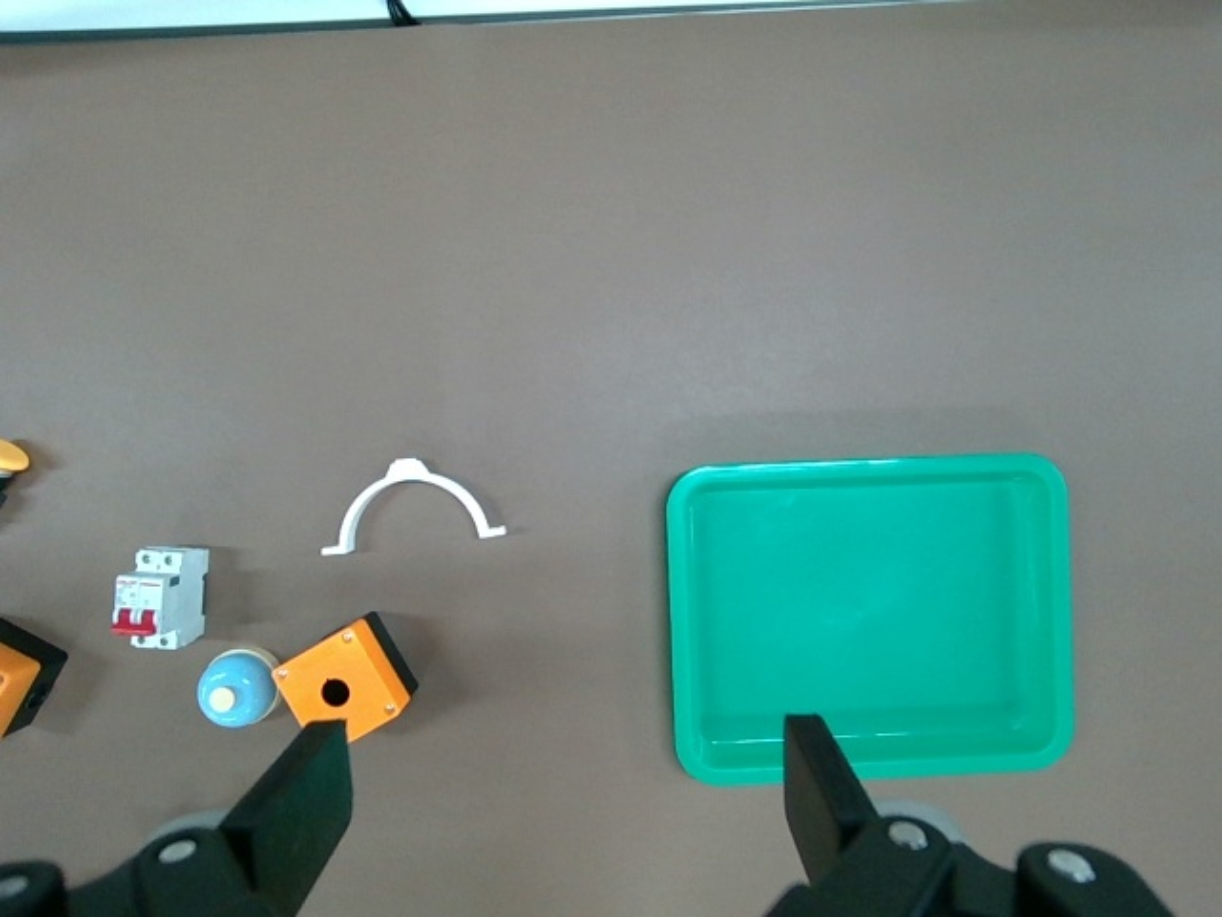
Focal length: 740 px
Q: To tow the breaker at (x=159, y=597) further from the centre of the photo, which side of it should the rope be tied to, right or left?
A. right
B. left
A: B. left
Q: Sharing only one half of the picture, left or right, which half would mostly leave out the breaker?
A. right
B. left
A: A. right
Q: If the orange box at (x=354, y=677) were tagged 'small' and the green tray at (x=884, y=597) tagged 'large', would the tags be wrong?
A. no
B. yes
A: A. no
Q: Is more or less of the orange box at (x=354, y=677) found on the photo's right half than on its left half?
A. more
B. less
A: B. less
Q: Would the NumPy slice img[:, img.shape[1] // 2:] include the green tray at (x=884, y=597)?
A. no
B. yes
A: B. yes
